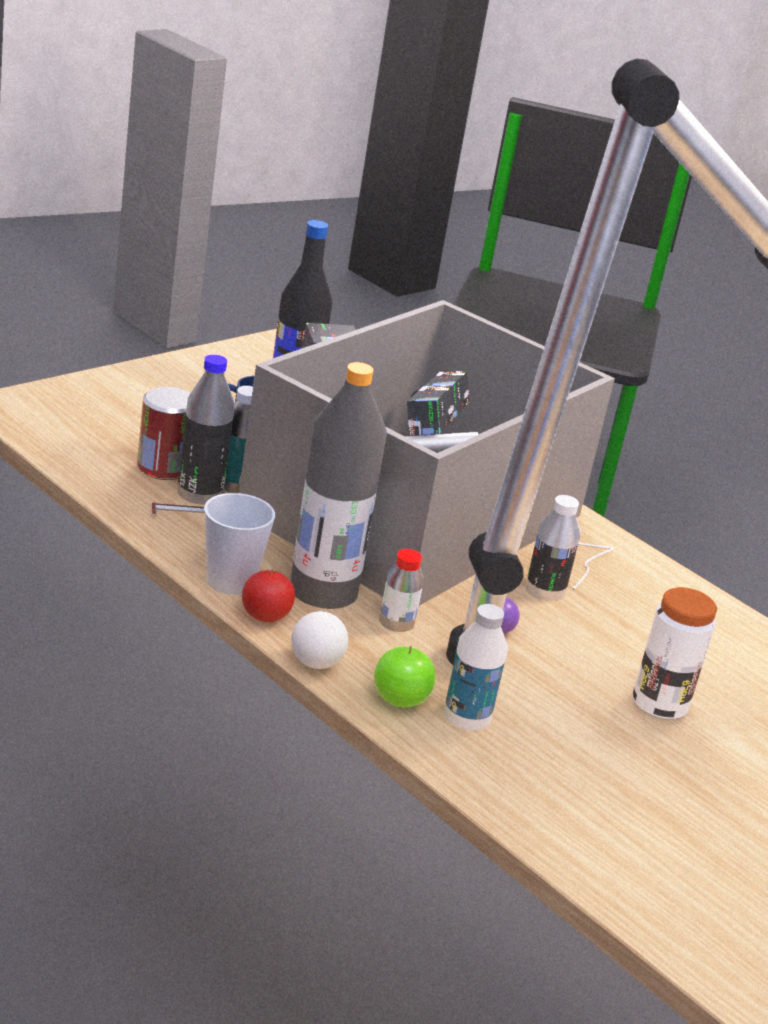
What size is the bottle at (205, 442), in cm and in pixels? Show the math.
Real size ~ 20.6 cm
Edges: (199, 503), (216, 355)
Size in pixels = sqrt((216 - 199)**2 + (503 - 355)**2) = 149 px
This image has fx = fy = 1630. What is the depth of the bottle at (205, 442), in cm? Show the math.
Distance = focal length * real size / size in pixels = 1630 * 20.6 / 149 = 225.4 cm
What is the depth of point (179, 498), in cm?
220.7
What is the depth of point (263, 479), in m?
2.15
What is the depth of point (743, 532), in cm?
379.4
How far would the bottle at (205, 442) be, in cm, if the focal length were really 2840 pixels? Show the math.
Distance = focal length * real size / size in pixels = 2840 * 20.6 / 149 = 392.6 cm
